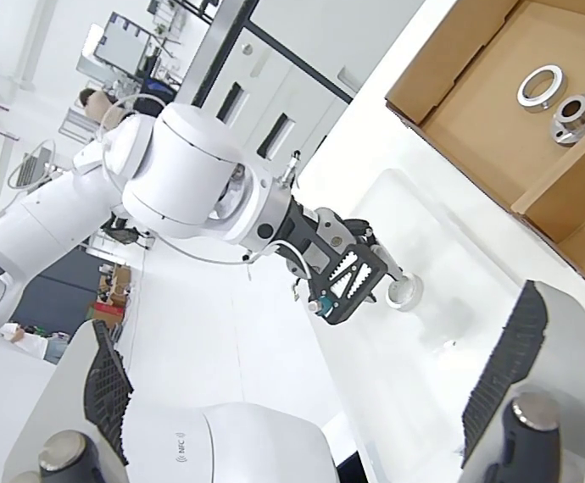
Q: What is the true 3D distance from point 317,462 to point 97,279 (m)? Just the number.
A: 4.24
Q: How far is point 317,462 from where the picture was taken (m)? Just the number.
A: 0.52
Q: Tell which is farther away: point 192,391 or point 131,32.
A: point 131,32
